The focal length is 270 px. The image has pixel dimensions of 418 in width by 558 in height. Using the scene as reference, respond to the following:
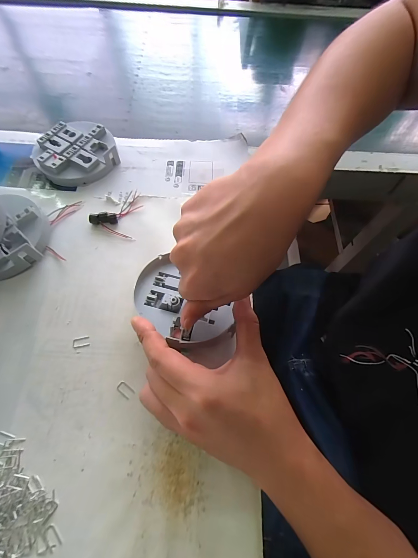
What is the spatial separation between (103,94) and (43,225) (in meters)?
0.279

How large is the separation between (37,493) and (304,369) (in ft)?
1.034

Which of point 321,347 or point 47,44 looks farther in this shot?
point 47,44

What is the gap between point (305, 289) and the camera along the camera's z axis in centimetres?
41.6

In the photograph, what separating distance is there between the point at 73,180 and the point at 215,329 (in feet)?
0.853

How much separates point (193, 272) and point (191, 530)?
0.203 metres

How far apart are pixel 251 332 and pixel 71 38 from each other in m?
0.651

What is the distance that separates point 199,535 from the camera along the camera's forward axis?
21.1cm

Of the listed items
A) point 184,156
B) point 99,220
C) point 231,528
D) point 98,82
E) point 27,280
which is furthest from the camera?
point 98,82

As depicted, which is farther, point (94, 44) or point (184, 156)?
point (94, 44)

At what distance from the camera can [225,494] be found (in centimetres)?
22.2

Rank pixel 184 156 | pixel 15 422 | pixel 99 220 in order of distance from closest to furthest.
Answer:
pixel 15 422 < pixel 99 220 < pixel 184 156

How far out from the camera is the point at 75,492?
0.218 metres

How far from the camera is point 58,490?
218mm

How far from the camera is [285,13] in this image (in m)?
0.578

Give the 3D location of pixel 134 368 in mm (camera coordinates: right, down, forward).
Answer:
(-71, 85, 259)

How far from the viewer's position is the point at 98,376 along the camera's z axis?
25.6 centimetres

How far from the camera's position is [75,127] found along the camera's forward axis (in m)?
0.364

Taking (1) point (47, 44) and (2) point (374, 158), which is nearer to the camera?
(2) point (374, 158)

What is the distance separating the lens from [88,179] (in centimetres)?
34.5

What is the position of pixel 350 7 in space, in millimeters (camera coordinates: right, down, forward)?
(309, -594, 592)

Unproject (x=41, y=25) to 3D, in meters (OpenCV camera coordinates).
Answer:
(-0.324, -0.490, 0.523)

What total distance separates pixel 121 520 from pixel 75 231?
0.282 meters
